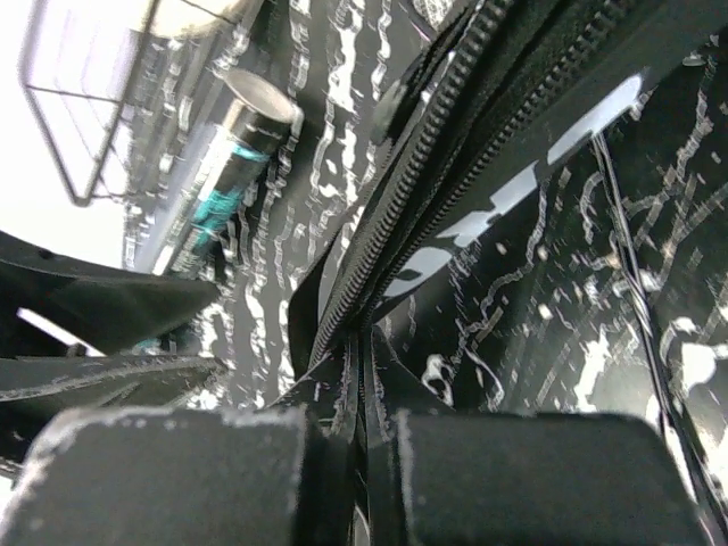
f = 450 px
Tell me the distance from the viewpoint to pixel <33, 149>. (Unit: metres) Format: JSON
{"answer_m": 0.567}
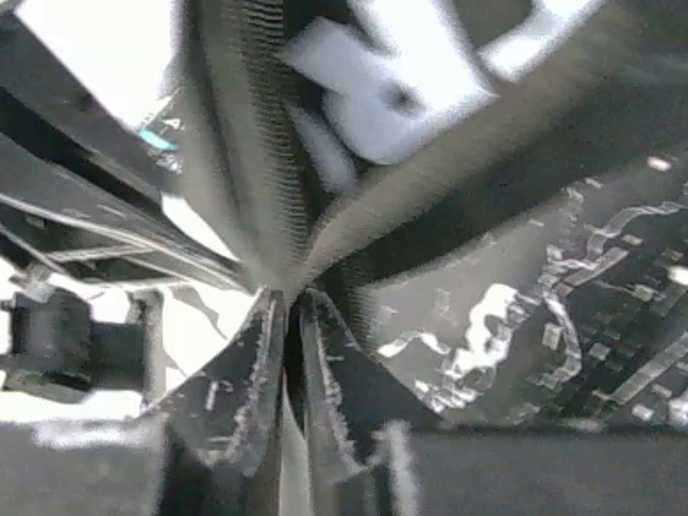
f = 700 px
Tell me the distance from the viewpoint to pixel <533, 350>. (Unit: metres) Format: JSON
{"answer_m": 0.333}
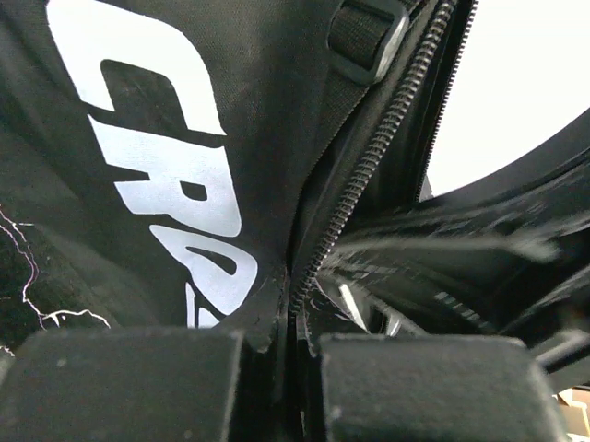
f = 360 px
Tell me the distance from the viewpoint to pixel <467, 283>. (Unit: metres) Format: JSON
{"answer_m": 0.136}
